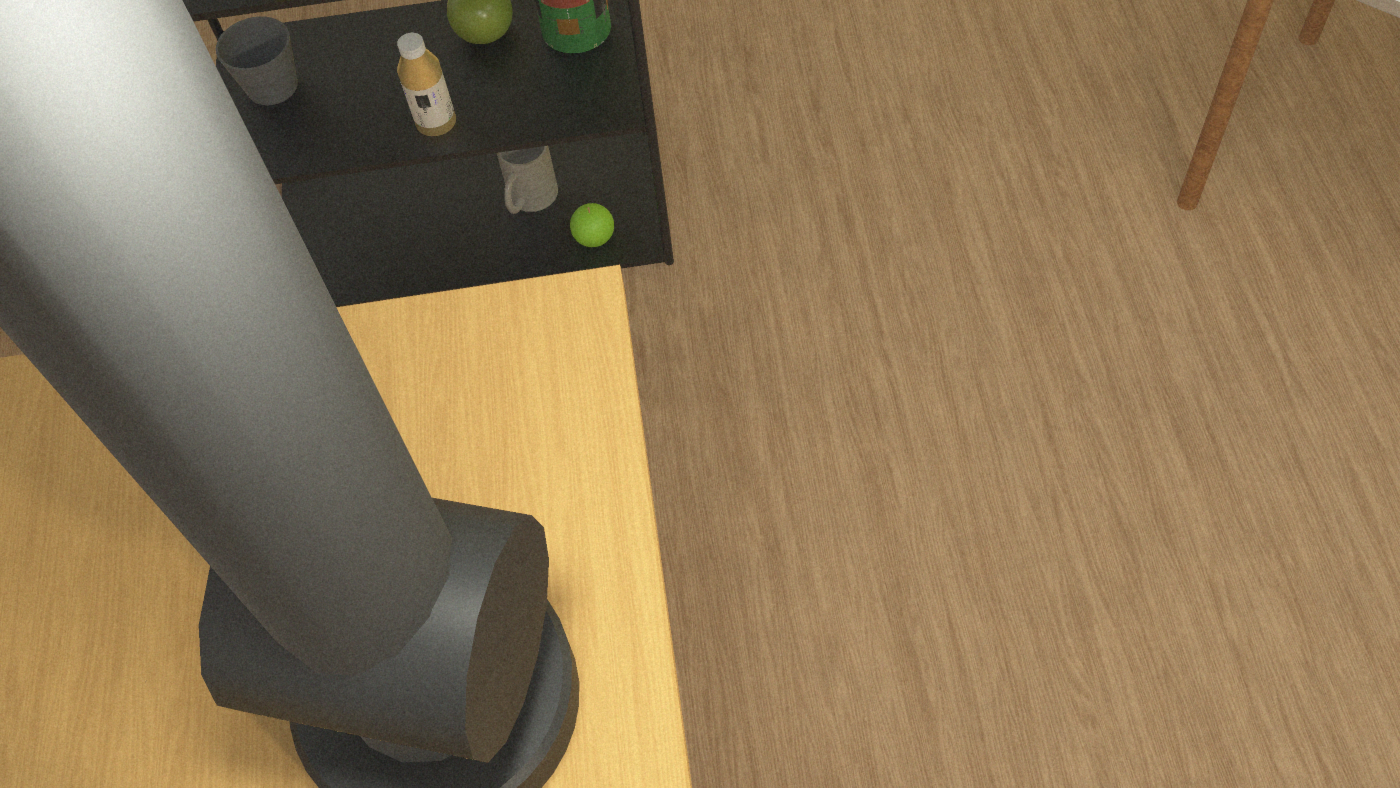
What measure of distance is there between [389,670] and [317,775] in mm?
141

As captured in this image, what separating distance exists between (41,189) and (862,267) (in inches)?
64.92

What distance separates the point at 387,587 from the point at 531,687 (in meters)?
0.18

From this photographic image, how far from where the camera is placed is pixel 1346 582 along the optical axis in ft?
5.35

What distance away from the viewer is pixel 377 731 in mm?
586

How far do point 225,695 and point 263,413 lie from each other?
23.3 centimetres

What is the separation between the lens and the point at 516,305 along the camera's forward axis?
85.2cm

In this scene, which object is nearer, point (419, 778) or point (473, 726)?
point (473, 726)

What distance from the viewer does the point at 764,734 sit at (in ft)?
5.19

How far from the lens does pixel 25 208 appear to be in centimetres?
31.5

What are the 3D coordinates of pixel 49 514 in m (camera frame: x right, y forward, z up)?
(-0.371, 0.796, -0.069)

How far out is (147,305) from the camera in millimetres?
353

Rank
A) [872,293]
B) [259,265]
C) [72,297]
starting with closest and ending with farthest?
[72,297]
[259,265]
[872,293]

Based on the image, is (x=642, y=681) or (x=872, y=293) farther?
(x=872, y=293)

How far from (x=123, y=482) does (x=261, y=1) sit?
830 mm

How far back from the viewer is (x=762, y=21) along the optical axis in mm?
2174

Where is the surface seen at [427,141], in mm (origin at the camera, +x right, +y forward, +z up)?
(-335, 1716, 311)

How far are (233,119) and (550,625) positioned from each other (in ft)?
1.29

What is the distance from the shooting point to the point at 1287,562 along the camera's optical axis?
1.65 m

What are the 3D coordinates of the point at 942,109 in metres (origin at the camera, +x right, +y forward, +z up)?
(0.357, 2.055, 0.419)

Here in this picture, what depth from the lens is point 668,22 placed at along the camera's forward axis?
218.6cm

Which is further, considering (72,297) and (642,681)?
(642,681)

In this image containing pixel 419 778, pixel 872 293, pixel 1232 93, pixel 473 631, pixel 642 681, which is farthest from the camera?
pixel 872 293
